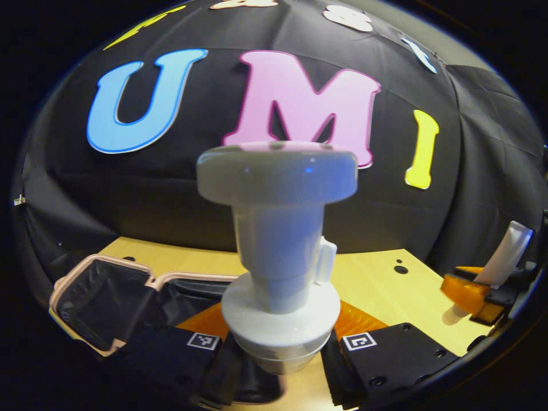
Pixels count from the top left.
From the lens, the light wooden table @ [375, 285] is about 40.9 cm away.
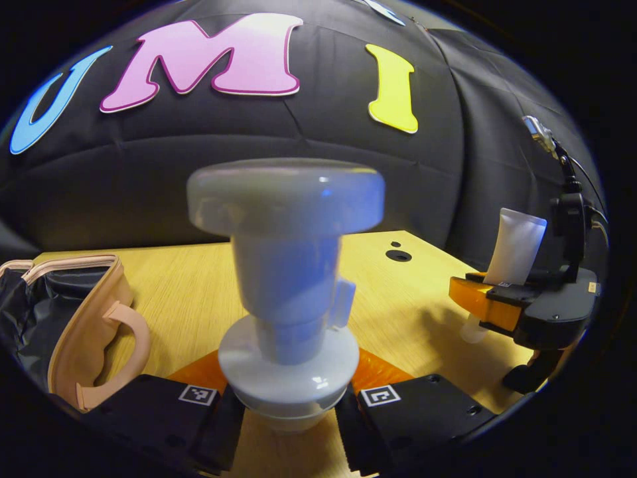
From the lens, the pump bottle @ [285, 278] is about 5.2 cm away.
